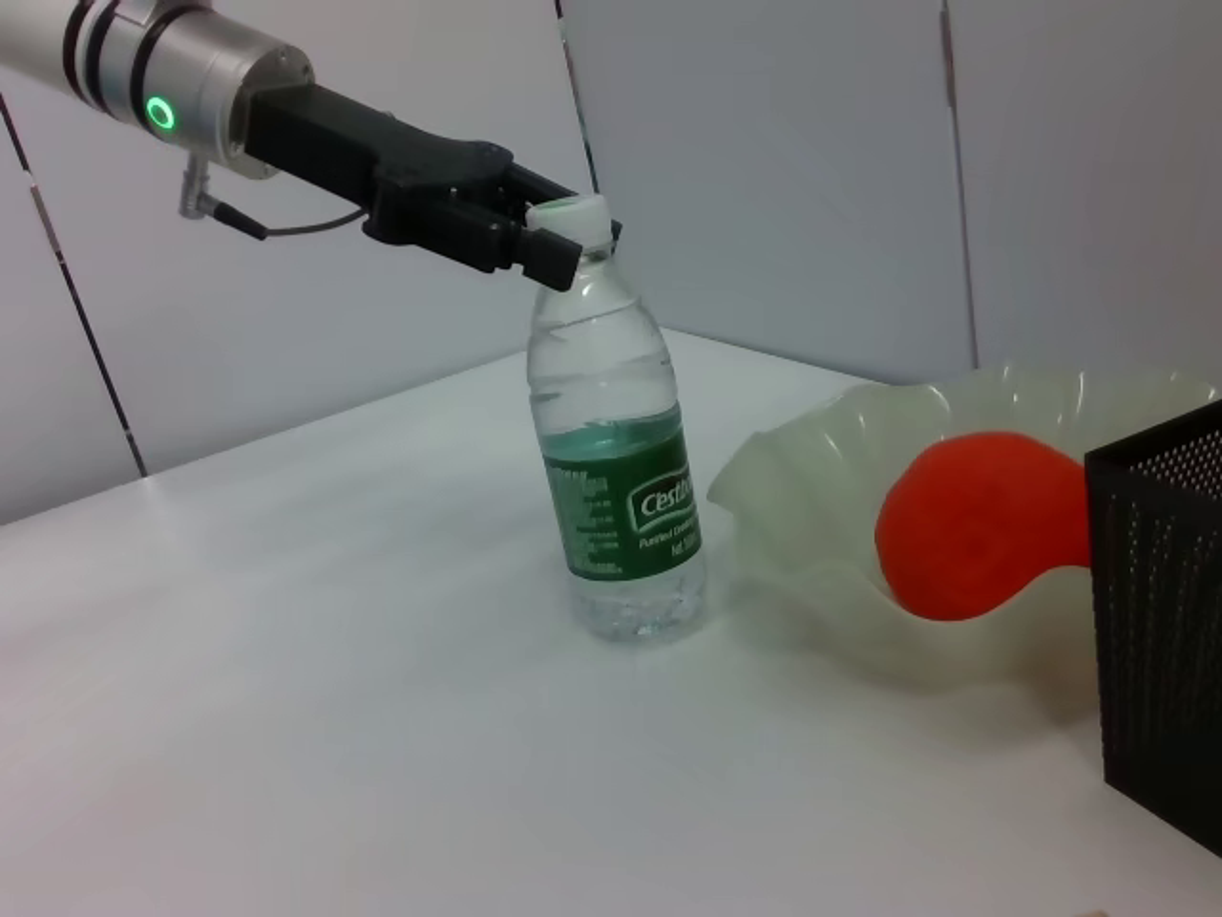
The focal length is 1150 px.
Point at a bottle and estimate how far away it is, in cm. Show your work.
Location: (604, 392)
Opposite edges: (565, 199), (652, 637)
Apparent size = √((652 - 565)² + (637 - 199)²) = 447 px
Real size ≈ 18.1 cm
Distance from the camera = focal length × real size / apparent size = 1150 × 18.1 / 447 = 46.6 cm
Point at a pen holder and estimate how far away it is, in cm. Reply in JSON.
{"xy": [1156, 482], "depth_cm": 29.5}
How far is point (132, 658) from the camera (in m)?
0.579
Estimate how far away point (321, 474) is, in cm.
78.6
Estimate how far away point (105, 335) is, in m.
0.836
